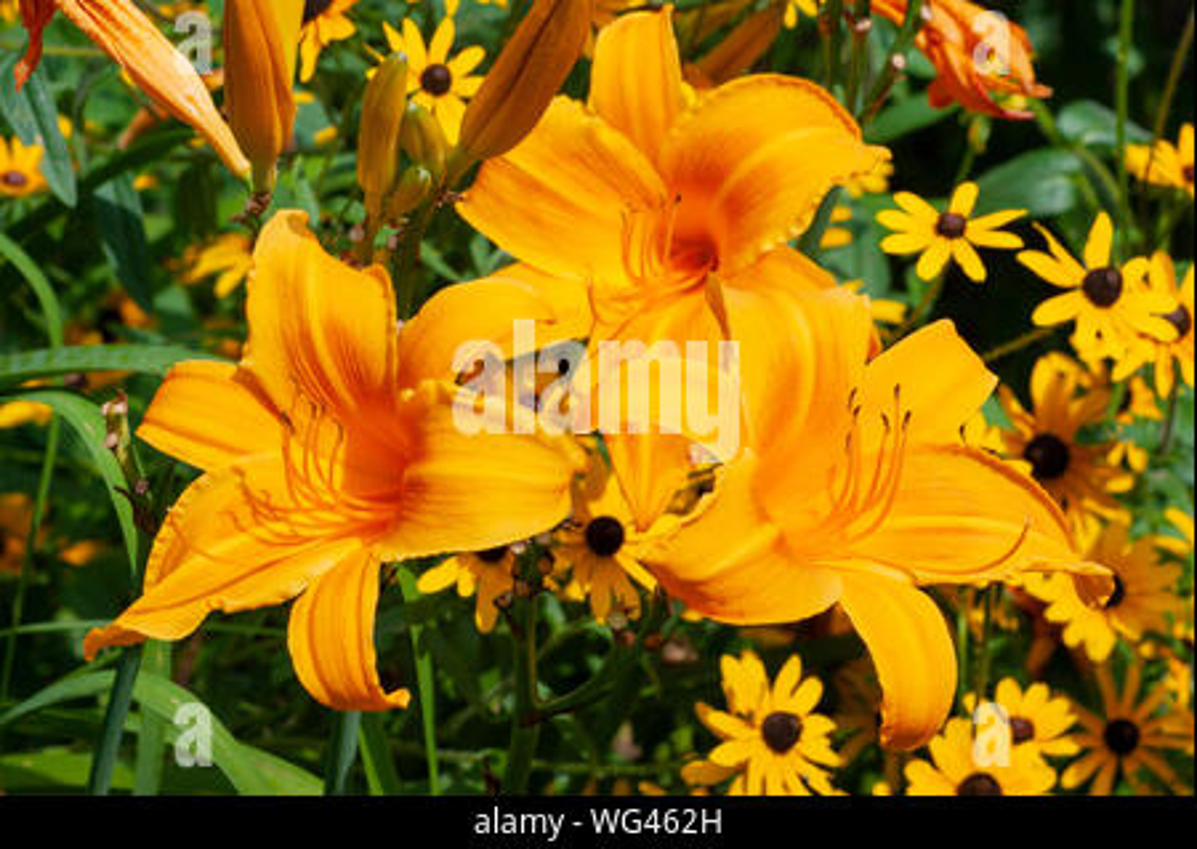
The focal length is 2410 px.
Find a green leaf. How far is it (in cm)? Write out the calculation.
Position in the image: (227, 746)
Endpoints: (136, 685), (317, 794)
Size in the image = sqrt((317 - 136)**2 + (794 - 685)**2) = 211 px
True size ~ 5.6 cm
Distance = focal length * true size / size in the image = 2410 * 5.6 / 211 = 64.0 cm
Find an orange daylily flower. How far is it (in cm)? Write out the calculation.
Position in the image: (325, 472)
Endpoints: (262, 605), (389, 280)
Size in the image = sqrt((389 - 262)**2 + (605 - 280)**2) = 349 px
True size ~ 7.9 cm
Distance = focal length * true size / size in the image = 2410 * 7.9 / 349 = 54.6 cm
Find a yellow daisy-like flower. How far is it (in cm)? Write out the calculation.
Position in the image: (1062, 443)
Endpoints: (1036, 363), (1097, 525)
Size in the image = sqrt((1097 - 1036)**2 + (525 - 363)**2) = 173 px
True size ~ 6.0 cm
Distance = focal length * true size / size in the image = 2410 * 6.0 / 173 = 83.6 cm
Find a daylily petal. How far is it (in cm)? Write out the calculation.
Position in the image: (224, 554)
Endpoints: (86, 642), (296, 509)
Size in the image = sqrt((296 - 86)**2 + (642 - 509)**2) = 249 px
True size ~ 5.6 cm
Distance = focal length * true size / size in the image = 2410 * 5.6 / 249 = 54.2 cm
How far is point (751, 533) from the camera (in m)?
0.527
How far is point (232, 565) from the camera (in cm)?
54.5
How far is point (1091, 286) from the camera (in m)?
0.774
